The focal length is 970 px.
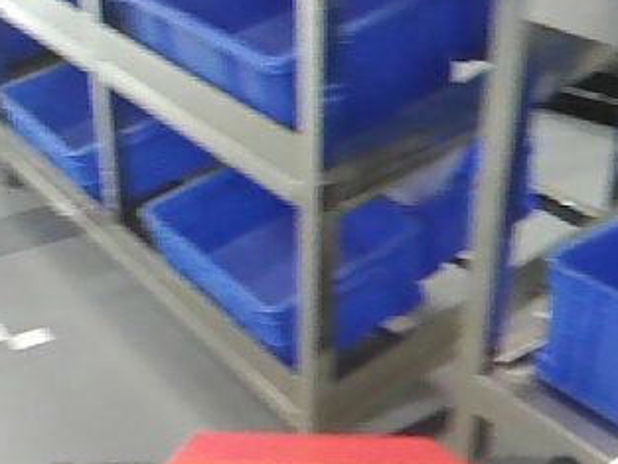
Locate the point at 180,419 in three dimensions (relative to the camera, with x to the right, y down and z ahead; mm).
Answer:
(-219, 320, 1655)

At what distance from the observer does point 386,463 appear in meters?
0.101

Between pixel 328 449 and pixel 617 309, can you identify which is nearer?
pixel 328 449

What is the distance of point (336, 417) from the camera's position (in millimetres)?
1492

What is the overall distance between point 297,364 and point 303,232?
0.891 feet

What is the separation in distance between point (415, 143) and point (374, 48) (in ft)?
0.460

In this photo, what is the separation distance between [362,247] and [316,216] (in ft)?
0.825

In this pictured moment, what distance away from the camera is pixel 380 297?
61.15 inches

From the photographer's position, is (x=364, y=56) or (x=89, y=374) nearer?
(x=364, y=56)

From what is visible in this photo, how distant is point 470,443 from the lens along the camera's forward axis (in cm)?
119.3

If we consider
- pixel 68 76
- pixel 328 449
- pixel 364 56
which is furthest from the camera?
pixel 68 76

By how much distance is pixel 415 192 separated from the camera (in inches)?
62.96

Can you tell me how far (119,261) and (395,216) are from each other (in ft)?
2.073

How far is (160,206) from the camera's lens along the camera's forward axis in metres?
1.718

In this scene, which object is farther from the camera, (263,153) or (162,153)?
(162,153)

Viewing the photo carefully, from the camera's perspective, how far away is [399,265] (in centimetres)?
155.8

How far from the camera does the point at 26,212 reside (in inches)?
89.66

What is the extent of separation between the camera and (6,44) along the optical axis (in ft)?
7.673

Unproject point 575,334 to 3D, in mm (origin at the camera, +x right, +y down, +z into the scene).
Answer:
(305, 117, 1115)

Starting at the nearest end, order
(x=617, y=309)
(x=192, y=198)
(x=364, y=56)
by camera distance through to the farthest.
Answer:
(x=617, y=309), (x=364, y=56), (x=192, y=198)

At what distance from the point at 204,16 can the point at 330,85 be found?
20.27 inches

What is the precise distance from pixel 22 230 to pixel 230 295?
853mm

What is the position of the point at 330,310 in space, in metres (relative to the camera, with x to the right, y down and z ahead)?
(0.031, 0.112, 1.383)
